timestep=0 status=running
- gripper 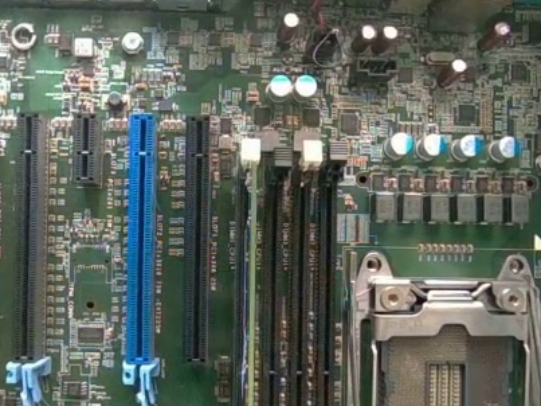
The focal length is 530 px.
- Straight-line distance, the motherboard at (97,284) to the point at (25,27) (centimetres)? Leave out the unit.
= 10.2
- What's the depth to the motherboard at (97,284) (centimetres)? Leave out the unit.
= 19.4
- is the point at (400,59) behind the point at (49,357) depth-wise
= Yes.
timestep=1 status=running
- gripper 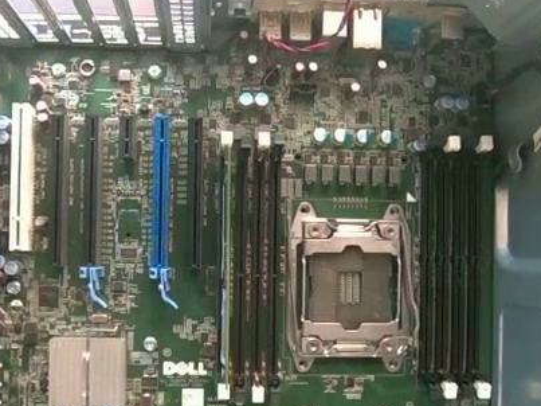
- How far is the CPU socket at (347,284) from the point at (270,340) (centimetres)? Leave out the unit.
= 5.9
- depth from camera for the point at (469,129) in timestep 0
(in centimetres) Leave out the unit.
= 21.8
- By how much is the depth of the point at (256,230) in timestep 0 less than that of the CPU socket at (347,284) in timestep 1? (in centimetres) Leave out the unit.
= 13.7
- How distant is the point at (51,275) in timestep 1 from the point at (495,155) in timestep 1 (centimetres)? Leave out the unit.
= 28.7
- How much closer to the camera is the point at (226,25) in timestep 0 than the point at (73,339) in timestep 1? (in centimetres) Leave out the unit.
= 9.1
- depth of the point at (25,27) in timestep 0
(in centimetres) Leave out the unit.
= 20.0
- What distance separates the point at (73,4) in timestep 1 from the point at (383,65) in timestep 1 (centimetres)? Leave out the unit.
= 18.3
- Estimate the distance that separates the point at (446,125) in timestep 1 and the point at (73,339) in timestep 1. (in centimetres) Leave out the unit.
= 26.7
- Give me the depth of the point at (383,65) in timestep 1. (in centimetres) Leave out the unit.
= 33.7
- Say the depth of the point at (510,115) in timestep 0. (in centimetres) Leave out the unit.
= 22.1
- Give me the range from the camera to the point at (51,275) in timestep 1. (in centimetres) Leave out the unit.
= 30.9
